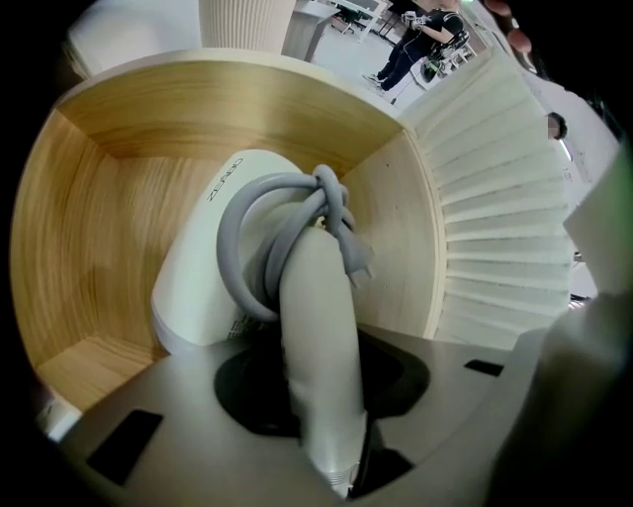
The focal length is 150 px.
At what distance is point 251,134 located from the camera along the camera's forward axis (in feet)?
0.296

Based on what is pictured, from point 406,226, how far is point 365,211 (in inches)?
1.50

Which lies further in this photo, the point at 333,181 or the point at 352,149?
the point at 352,149

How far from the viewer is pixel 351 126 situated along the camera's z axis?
0.257 ft

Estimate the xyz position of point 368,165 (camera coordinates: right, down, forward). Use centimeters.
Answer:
(4.1, -6.9, 10.5)

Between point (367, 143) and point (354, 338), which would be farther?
point (367, 143)

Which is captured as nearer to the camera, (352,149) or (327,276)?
(327,276)

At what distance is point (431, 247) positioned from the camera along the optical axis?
0.075 m

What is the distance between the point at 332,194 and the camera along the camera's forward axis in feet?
0.254

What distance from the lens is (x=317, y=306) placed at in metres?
0.067

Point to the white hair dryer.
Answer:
[223, 253]

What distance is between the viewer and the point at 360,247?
0.103 m

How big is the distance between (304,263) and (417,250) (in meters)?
0.070

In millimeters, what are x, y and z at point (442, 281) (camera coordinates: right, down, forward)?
(74, 17, 72)

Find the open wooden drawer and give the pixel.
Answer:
(109, 188)

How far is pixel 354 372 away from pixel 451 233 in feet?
0.305

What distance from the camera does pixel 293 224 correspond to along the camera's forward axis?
7.6 cm

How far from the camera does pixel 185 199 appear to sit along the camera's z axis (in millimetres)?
105
